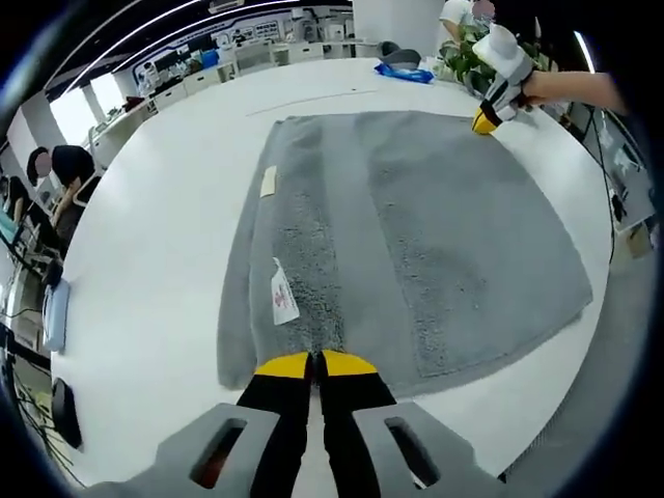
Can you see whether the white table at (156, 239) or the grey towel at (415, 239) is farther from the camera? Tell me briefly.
The white table, it's more distant.
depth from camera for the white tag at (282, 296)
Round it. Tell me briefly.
0.13m.
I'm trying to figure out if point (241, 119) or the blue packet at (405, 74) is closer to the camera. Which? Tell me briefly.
Point (241, 119).
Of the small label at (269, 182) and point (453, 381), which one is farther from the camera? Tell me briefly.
The small label at (269, 182) sits farther back.
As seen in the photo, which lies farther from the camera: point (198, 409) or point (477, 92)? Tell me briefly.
Point (477, 92), I'd say.
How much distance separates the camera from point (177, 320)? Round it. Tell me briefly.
Around 0.14m.
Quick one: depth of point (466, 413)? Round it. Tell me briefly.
Somewhere near 0.09m.
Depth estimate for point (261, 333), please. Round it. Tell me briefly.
It's roughly 0.12m from the lens.
